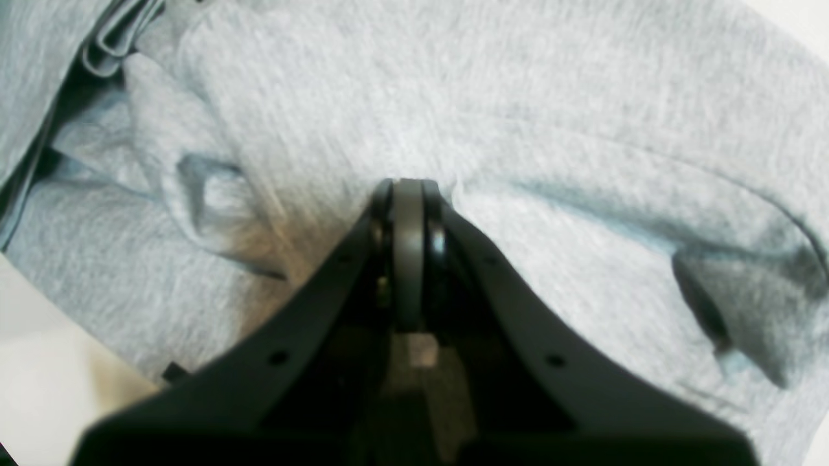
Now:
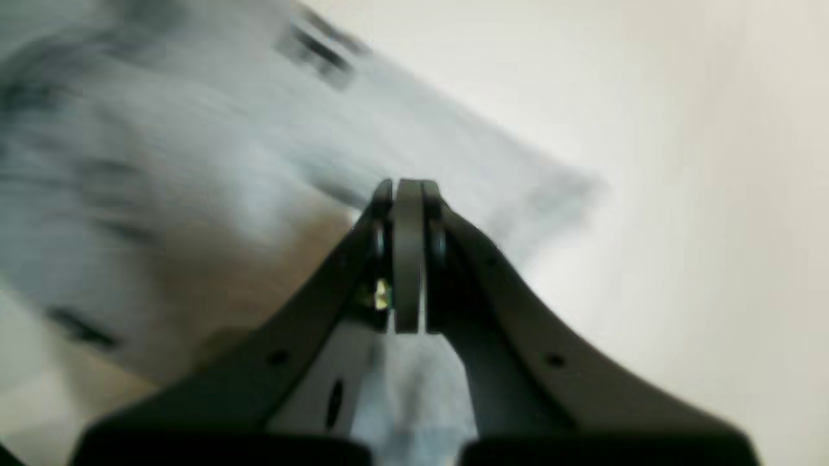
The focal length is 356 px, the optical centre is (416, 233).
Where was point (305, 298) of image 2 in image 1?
on the gripper
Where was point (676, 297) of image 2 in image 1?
out of view
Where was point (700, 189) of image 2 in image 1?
out of view
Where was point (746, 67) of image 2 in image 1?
out of view
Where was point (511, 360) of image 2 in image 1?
on the gripper
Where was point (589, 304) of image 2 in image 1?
out of view
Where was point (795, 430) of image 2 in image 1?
out of view
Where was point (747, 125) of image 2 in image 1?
out of view
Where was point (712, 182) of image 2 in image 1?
out of view
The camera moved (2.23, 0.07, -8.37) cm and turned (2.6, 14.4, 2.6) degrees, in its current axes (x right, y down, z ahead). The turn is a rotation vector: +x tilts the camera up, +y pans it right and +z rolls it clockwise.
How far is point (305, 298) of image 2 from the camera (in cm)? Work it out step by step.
Match in image 1: it moves with the camera, so can't triangulate
Depth by eye ≈ 7.2 cm
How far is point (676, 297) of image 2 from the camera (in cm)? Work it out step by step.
Match in image 1: out of view, so can't triangulate
Depth by eye ≈ 22.1 cm
